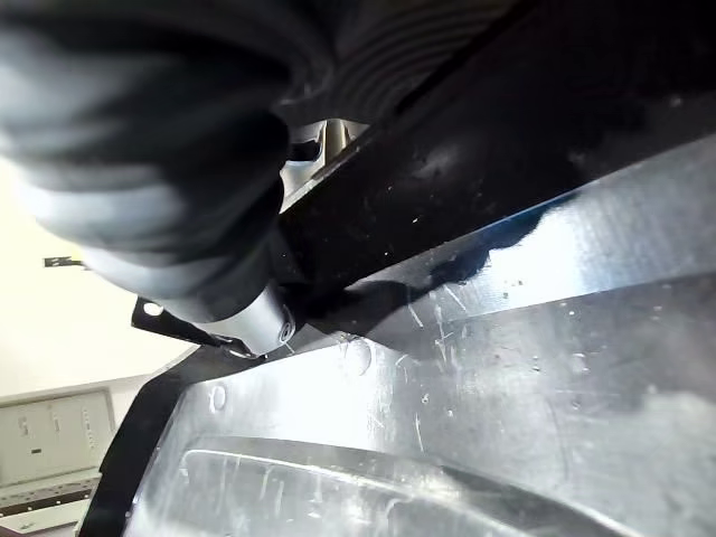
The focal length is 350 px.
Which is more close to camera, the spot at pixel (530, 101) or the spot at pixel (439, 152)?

spot at pixel (530, 101)

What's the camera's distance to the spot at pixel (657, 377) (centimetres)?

6.8

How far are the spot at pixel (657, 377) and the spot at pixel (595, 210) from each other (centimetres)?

3.7

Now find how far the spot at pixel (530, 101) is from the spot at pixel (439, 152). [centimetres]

2.6

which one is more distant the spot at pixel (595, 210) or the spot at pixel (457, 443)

spot at pixel (457, 443)

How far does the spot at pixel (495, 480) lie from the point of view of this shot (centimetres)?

10.0

